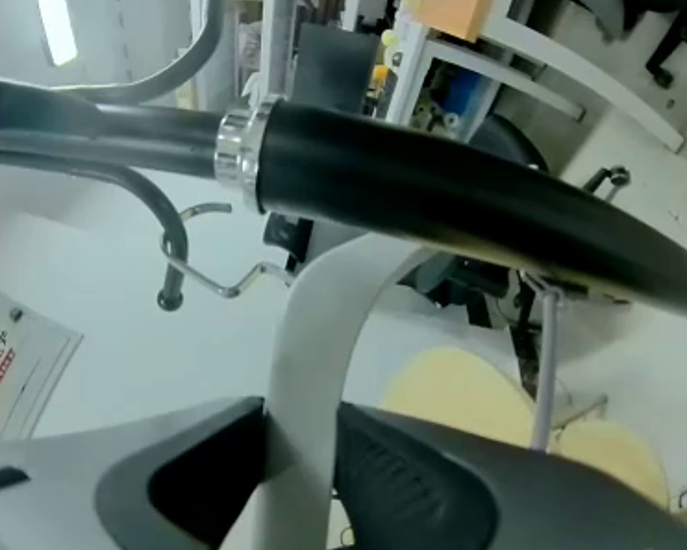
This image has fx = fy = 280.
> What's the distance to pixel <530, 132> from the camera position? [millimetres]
1256 mm
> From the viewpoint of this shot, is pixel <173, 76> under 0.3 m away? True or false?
true
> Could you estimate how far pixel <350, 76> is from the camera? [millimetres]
1155 mm
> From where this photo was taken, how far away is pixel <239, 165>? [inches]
4.0 in
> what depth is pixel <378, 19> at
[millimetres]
1501 mm
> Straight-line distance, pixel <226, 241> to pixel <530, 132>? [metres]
1.610 m
